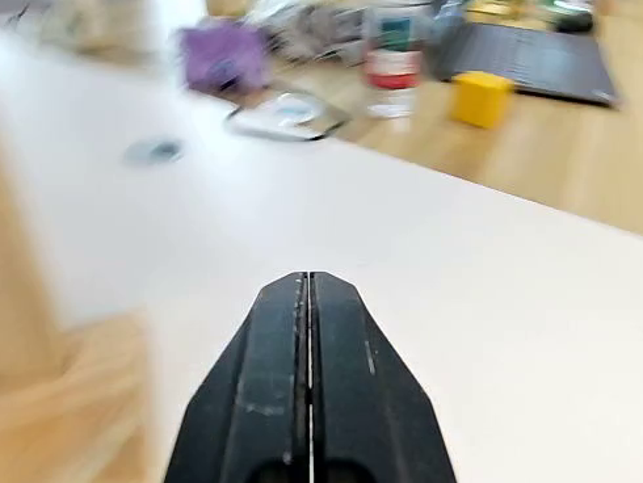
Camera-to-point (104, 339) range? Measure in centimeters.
22.4 centimetres
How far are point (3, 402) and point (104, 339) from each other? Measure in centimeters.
5.4 centimetres
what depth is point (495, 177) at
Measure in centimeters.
42.4 centimetres
